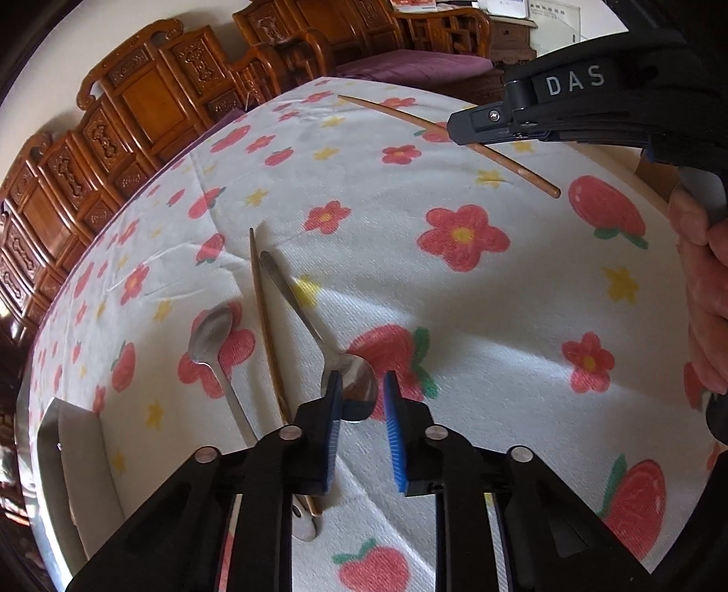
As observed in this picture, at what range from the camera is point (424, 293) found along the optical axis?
15.2cm

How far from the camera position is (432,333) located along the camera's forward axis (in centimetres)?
14.0

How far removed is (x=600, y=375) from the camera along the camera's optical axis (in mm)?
105

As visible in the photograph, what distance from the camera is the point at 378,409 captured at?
128mm

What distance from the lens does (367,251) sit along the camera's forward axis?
175 millimetres

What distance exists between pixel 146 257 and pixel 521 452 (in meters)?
0.373

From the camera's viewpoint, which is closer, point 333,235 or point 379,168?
point 333,235

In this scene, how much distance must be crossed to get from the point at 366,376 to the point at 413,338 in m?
0.033

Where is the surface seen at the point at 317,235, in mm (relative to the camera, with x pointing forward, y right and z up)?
(192, -33, 53)

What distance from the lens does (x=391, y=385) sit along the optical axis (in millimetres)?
109

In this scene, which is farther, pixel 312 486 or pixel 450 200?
pixel 450 200

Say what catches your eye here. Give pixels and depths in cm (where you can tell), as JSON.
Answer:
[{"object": "metal spoon", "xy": [352, 378], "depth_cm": 12.5}, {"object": "metal tray", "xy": [68, 460]}, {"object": "chopstick", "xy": [518, 170], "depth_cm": 10.6}]

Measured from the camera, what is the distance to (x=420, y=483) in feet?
0.212

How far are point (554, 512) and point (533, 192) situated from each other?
0.672 feet

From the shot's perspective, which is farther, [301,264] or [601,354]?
[301,264]

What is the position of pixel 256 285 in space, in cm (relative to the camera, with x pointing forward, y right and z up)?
(18.0, -7.3, 1.7)

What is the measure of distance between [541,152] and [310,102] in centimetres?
35.7

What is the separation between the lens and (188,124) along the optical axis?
75.4cm
